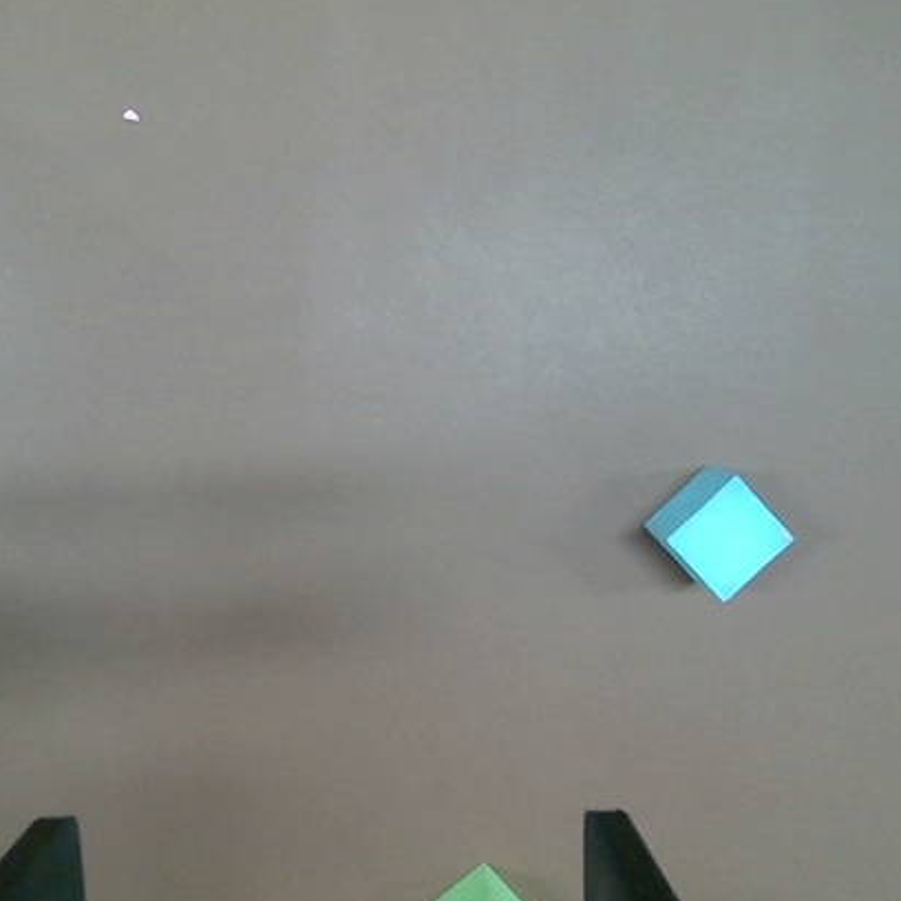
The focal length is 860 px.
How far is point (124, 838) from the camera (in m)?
0.656
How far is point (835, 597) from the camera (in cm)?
61.0
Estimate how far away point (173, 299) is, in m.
0.589
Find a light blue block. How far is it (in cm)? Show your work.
Location: (718, 531)
Opposite edges: (682, 491), (756, 570)
Apparent span = sqrt((756 - 682)**2 + (570 - 491)**2) = 108 px
Physical span ~ 7.0 cm
Distance from the camera = focal length * physical span / apparent span = 860 * 7.0 / 108 = 55.7 cm
